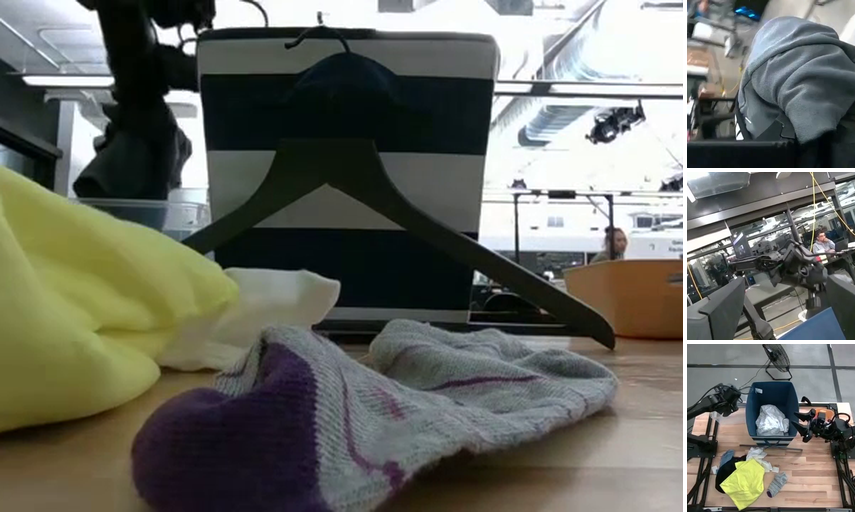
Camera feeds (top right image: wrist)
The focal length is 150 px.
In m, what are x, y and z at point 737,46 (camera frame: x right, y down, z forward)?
(-0.684, -0.773, 3.243)

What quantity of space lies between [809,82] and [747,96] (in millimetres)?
62

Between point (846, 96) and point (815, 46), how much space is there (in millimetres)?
38

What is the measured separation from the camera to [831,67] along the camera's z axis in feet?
0.30

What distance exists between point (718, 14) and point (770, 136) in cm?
329.9

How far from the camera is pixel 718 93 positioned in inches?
139.96

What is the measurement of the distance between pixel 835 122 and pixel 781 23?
3.38 inches

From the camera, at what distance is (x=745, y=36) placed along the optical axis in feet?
9.68

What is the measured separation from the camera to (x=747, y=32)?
2911 millimetres

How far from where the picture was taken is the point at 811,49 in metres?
0.10

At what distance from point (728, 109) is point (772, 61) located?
2932 mm

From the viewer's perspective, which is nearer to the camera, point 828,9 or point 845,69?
point 845,69

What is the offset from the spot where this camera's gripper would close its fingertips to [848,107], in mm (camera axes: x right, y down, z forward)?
(23, -6, -23)

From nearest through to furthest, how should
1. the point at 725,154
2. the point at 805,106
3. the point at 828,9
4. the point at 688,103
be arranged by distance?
the point at 725,154 < the point at 805,106 < the point at 828,9 < the point at 688,103

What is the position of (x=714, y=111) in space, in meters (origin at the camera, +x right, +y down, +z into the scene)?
(-1.174, 0.586, 3.317)

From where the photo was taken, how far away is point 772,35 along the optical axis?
0.384 feet

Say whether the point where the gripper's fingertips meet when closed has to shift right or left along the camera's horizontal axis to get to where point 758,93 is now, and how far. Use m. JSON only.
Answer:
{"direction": "left", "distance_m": 0.031}

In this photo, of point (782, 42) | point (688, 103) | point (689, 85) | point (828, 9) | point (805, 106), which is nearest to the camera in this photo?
point (805, 106)

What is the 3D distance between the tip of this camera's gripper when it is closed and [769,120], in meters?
0.03

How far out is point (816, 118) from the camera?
7.0cm

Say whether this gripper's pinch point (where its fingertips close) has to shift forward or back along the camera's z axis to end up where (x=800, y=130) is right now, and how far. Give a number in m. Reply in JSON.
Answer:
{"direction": "back", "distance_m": 0.040}

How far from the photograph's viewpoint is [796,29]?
0.347ft

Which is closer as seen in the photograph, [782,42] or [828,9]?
[782,42]

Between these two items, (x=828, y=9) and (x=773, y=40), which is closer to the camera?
(x=773, y=40)

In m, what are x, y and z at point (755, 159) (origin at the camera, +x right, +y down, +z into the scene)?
(-0.004, 0.018, 0.036)

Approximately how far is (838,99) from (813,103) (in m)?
0.02

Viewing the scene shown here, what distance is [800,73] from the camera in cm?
8.7
